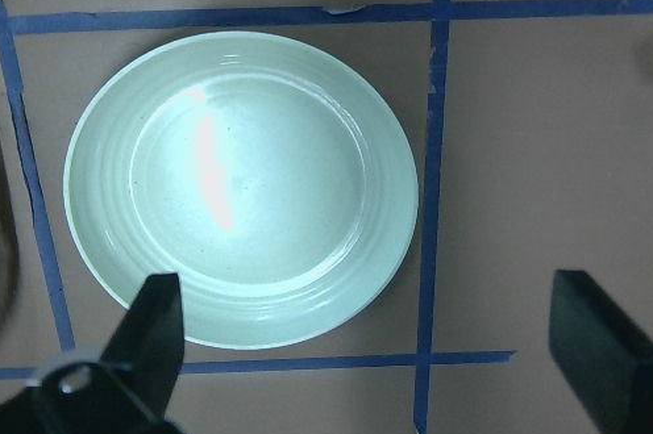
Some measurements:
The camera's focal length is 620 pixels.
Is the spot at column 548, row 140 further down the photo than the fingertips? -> nope
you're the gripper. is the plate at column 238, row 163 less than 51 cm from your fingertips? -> yep
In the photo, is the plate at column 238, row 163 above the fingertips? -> yep
